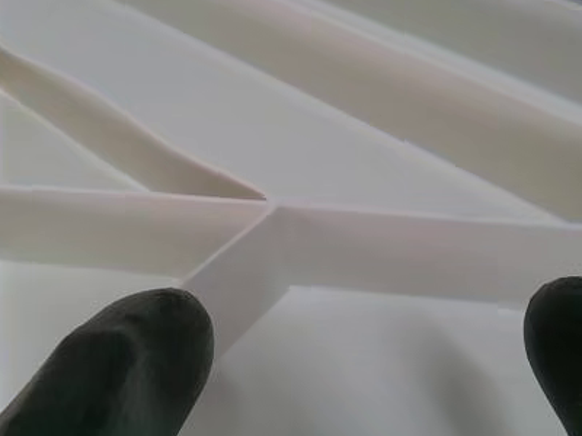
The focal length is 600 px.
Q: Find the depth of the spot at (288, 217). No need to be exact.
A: 14 cm
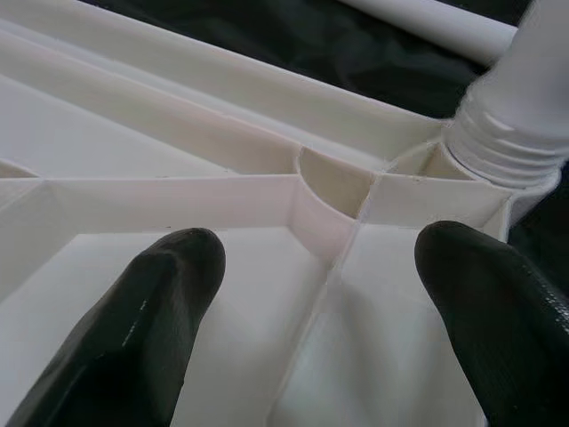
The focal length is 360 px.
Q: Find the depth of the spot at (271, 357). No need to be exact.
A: 11 cm
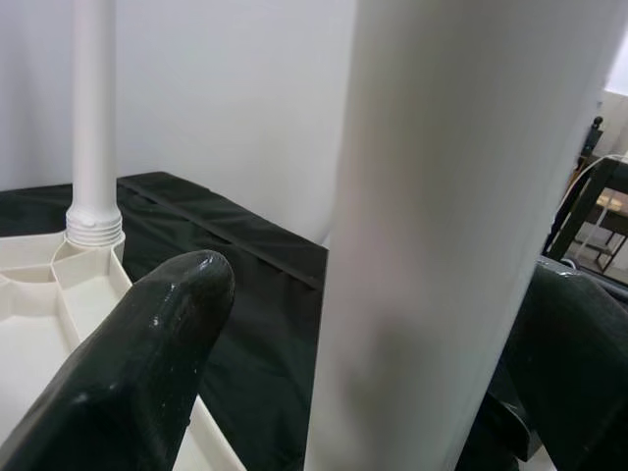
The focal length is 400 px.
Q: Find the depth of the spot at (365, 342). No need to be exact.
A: 7 cm
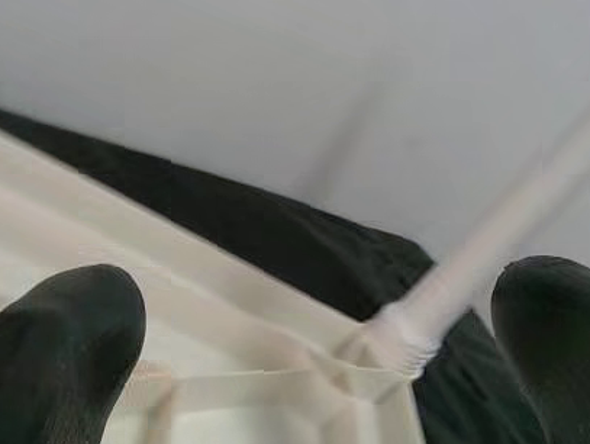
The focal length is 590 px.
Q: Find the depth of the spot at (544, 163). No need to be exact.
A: 35 cm
